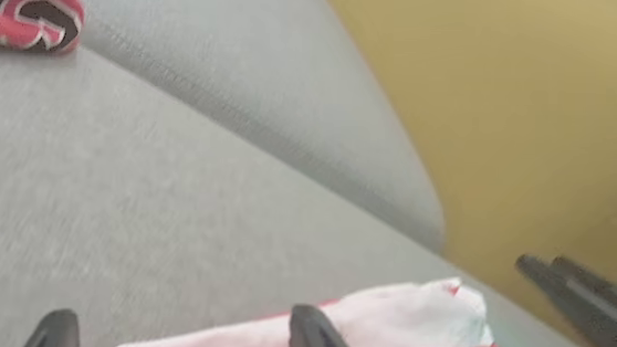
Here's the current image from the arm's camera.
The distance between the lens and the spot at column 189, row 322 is 20.2 cm.
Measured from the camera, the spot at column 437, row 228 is 72.6 cm away.
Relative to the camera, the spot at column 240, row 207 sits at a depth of 30.1 cm.
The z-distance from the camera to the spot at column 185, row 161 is 30.0 cm.
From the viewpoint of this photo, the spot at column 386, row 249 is 40.0 cm away.
